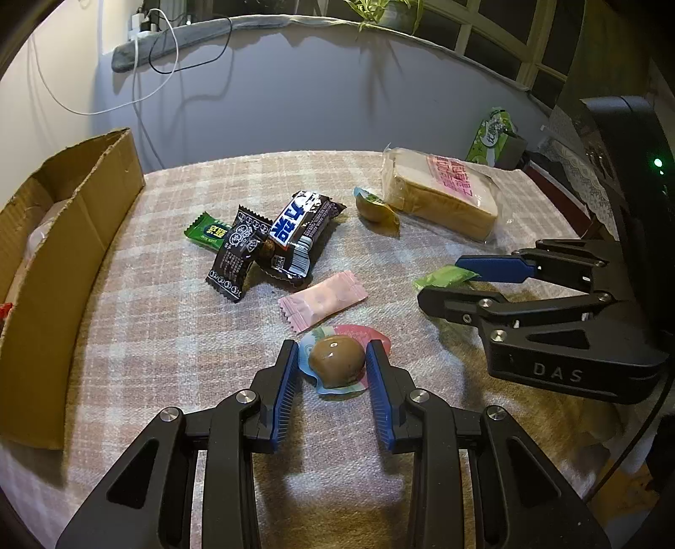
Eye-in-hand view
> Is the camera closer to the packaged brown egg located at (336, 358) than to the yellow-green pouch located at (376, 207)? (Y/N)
Y
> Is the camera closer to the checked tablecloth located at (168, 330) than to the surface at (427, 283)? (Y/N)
Y
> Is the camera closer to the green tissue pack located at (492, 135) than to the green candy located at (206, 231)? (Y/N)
N
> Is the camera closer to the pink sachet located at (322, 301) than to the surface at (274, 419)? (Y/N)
N
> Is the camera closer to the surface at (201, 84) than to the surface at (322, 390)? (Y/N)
N
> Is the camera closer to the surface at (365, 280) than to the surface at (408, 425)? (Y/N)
N
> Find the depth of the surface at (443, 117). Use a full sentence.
From the look of it, the surface at (443, 117) is 659 mm from the camera.
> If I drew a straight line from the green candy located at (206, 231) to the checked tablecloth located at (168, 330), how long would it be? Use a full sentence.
From the green candy located at (206, 231) to the checked tablecloth located at (168, 330) it is 74 mm.
